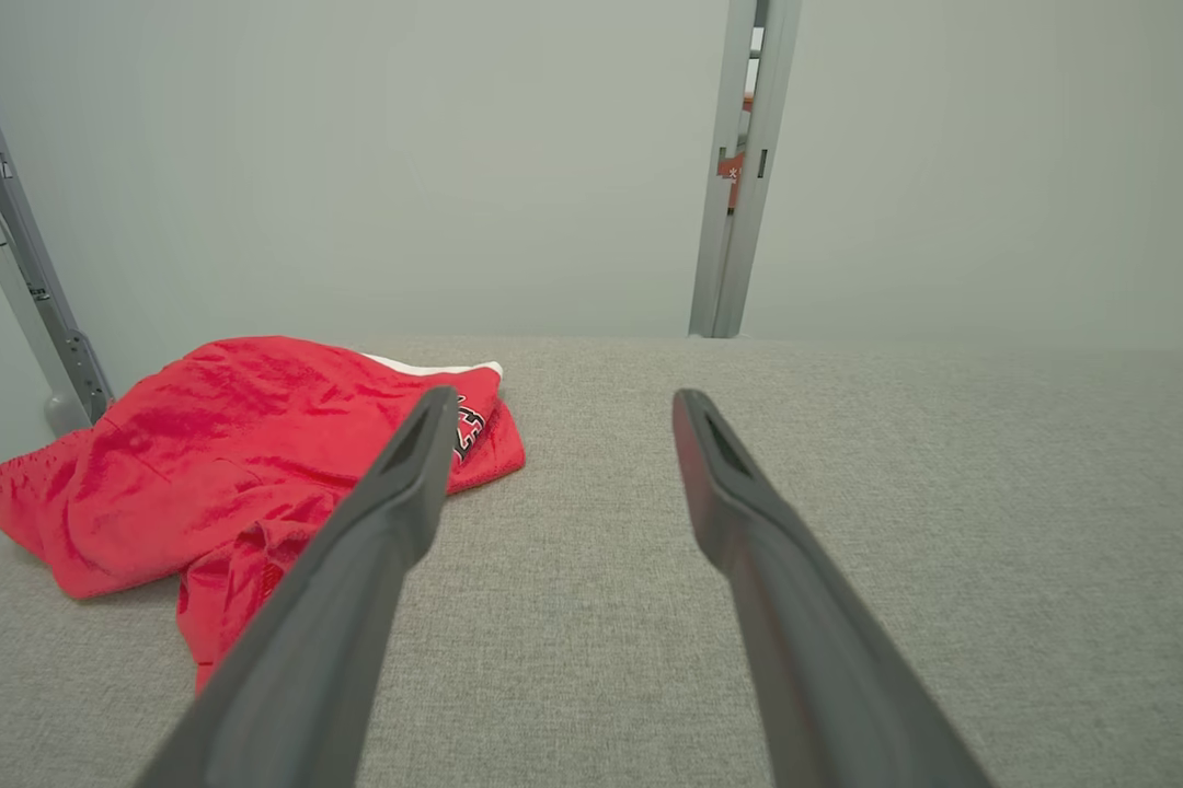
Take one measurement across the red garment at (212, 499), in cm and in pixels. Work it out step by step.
True size ~ 23.4 cm
Opposite edges: (72, 596), (405, 366)
Apparent size = sqrt((405 - 72)**2 + (596 - 366)**2) = 405 px
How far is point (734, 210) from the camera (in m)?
0.72
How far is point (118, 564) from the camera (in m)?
0.24
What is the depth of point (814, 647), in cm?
6.1
